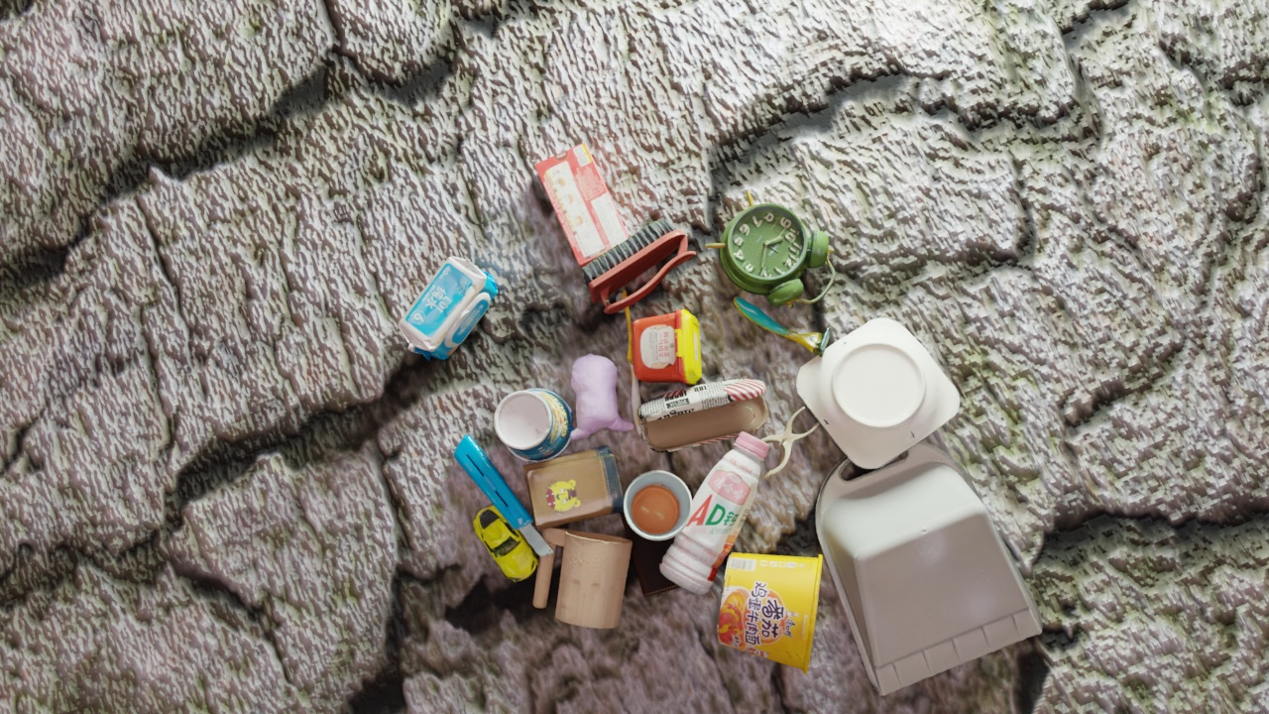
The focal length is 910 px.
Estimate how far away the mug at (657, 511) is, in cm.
108.4
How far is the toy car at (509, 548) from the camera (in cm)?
114.4
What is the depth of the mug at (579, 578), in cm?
112.3
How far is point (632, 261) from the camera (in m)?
1.13
